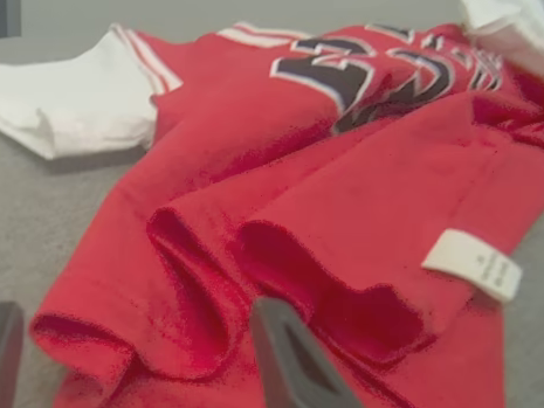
- As seen in the photo, which lies farther from the camera: the point at [420, 73] or the point at [199, 186]?
= point at [420, 73]
- Tell me the distance from the camera to the point at [500, 56]. Answer in cm. Roughly is fine. Just the number.
= 35
- Along the viewing direction, how far away is the point at [276, 165] in cm? Roughly is fine. Just the number.
= 22
- Compared with the point at [501, 209], is the point at [420, 251] farther from the camera? Reply YES or NO.
= NO
- I'm checking: the point at [334, 189] further than 30 centimetres from the camera? Reply YES or NO.
= NO
- How far do you reckon the point at [334, 189] is from the point at [501, 209] in cm? Roughly is fine. Just the number.
= 9
- How distant is the point at [199, 186] from the point at [276, 165] in cm? Roughly is fine. Just the number.
= 4
